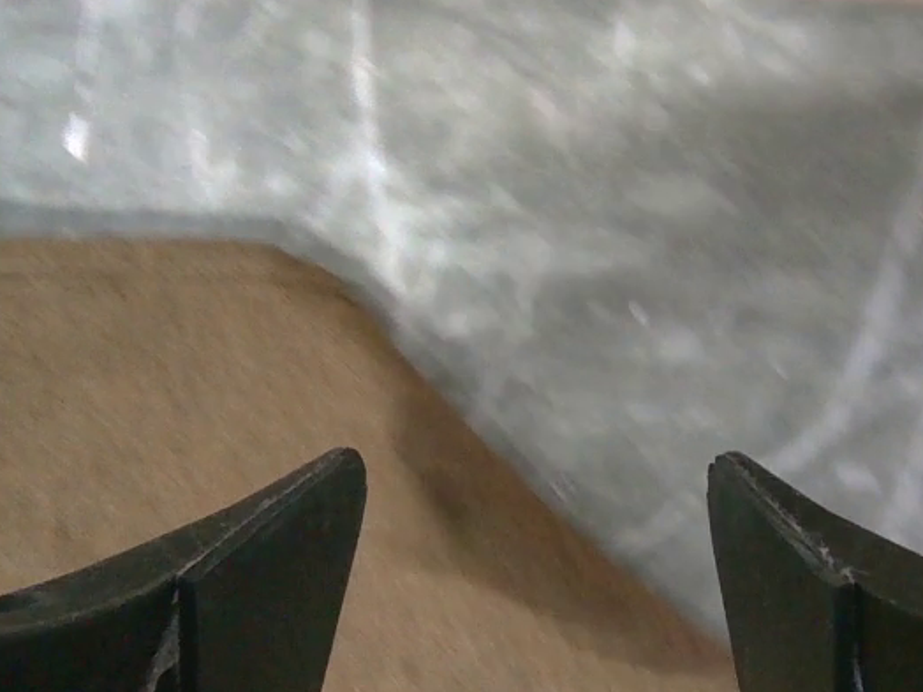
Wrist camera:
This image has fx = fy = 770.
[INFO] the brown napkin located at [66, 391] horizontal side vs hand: Left.
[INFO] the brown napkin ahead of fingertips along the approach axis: 3.9cm.
